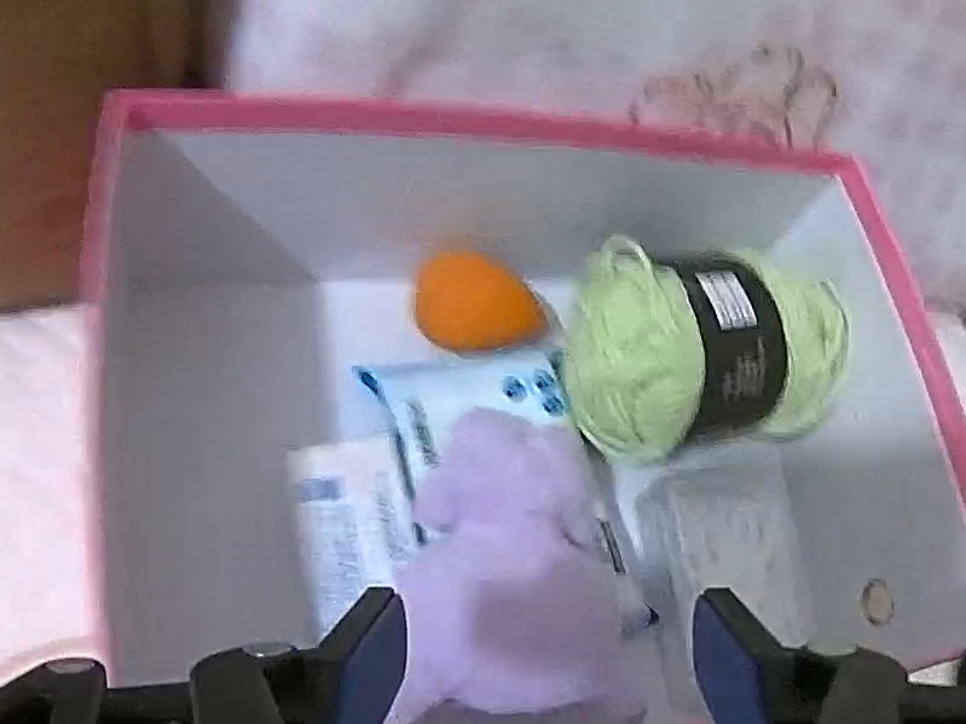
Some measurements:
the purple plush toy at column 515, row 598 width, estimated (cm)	7.2
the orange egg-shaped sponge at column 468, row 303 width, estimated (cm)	4.8
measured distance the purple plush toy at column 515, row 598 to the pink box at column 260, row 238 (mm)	158
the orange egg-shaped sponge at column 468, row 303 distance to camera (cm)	34.3
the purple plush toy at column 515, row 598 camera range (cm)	28.1
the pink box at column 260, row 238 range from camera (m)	0.316
